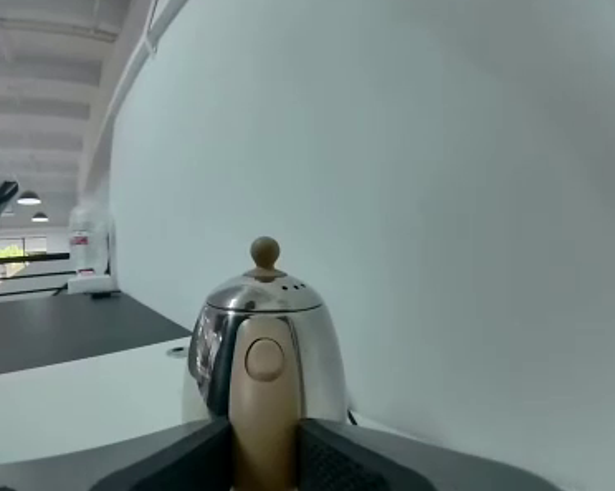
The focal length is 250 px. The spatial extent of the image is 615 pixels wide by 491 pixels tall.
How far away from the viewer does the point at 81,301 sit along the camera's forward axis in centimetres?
91.5

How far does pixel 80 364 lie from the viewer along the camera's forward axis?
13.71 inches

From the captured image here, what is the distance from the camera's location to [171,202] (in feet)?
2.433

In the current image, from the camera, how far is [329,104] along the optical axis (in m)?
0.376

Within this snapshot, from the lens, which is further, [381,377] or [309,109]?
[309,109]

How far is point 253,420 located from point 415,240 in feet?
0.859

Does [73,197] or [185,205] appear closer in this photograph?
[185,205]

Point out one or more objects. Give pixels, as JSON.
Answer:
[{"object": "shiny steel kettle", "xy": [313, 351]}]

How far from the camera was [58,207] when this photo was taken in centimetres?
410.8

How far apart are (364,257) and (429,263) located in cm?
8.1

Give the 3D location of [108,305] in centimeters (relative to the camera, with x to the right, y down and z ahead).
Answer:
(-90.9, 24.5, 88.7)

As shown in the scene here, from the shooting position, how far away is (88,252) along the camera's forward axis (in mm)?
1222

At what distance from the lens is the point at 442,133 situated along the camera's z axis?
0.273 meters

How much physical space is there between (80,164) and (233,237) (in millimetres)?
5623

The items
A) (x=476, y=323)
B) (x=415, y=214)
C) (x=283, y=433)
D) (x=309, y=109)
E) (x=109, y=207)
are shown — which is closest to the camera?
(x=283, y=433)

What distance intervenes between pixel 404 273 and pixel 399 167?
0.127 metres

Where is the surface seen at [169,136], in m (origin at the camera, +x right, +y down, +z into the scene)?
(-0.469, -0.408, 0.783)

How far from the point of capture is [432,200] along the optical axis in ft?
0.912
